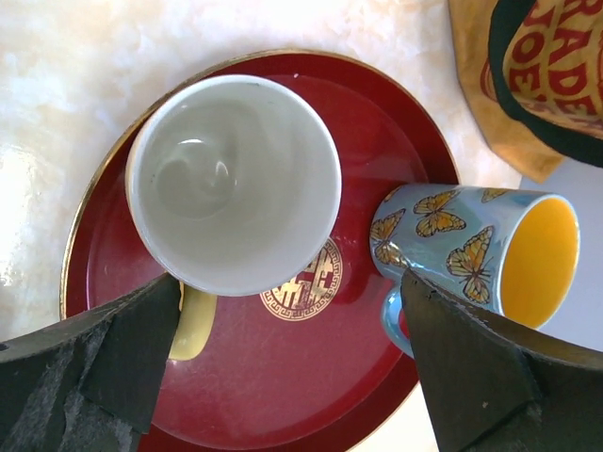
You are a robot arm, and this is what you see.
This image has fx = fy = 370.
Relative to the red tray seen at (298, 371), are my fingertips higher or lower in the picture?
higher
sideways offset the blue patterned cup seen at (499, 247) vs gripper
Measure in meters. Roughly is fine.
right: 0.11 meters
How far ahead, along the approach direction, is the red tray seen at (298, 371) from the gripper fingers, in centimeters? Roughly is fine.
2 centimeters
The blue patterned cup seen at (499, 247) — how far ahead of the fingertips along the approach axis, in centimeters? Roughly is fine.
4 centimeters
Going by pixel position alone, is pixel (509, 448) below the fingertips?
yes
